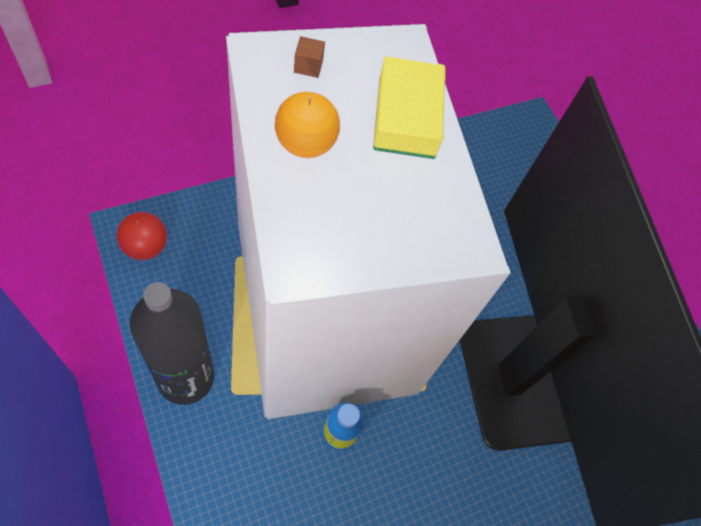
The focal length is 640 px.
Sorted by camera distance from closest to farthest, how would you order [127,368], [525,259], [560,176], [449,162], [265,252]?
1. [265,252]
2. [449,162]
3. [560,176]
4. [525,259]
5. [127,368]

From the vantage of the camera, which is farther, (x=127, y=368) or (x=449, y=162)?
(x=127, y=368)

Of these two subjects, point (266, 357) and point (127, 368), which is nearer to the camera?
point (266, 357)

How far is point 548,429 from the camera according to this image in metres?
1.021

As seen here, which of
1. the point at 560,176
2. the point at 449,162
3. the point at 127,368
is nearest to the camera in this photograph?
the point at 449,162

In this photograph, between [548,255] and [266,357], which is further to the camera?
[548,255]

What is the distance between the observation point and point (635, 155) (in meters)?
2.331

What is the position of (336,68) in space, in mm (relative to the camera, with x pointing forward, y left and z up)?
(750, 17, 229)

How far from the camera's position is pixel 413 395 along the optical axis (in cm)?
103.0

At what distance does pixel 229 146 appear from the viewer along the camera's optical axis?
2127mm

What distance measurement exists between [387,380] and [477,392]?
19.3cm

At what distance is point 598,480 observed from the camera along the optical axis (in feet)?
2.718

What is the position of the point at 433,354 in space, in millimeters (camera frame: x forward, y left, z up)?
(851, -111, -123)

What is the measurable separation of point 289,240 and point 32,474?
2.379ft

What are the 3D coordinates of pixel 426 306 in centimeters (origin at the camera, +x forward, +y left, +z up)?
(68.6, -8.2, -4.7)

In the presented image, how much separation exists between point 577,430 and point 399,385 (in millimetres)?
257

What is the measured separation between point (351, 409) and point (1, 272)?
1.383 meters

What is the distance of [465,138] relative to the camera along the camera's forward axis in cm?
129.6

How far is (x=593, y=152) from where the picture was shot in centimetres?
78.8

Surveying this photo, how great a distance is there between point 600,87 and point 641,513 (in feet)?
6.847

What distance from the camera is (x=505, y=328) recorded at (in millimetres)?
1096

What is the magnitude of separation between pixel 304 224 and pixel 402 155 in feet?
0.469

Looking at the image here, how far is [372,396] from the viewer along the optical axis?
989 millimetres
